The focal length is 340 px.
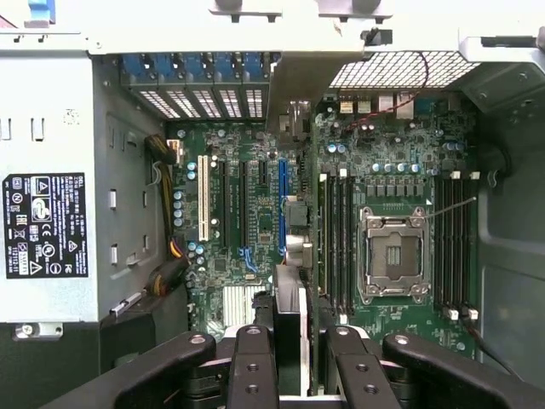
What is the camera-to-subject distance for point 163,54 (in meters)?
0.221

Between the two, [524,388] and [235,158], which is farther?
[235,158]

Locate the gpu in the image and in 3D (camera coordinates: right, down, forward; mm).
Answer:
(289, 311), at (7, 37, 121)

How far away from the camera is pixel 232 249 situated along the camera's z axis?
35.0cm

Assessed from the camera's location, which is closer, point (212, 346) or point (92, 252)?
point (212, 346)

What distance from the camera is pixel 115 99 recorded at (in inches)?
9.21

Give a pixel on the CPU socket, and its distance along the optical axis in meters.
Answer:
(393,256), 0.353 meters

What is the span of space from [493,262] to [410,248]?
81mm

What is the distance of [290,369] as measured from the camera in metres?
0.117

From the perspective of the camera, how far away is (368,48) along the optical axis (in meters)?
0.203

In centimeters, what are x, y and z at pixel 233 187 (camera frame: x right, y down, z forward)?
(-3.9, -2.3, 35.0)

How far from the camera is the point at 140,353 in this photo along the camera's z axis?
0.232 metres

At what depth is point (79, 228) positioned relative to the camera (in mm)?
205

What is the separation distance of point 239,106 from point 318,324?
0.751 ft

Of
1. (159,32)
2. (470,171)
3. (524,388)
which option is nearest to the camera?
(524,388)

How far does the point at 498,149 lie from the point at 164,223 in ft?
1.113

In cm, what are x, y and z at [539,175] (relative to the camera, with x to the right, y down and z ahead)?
(22.6, -2.8, 28.0)

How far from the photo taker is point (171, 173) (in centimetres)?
34.8

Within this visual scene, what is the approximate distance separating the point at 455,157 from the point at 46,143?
0.365 metres
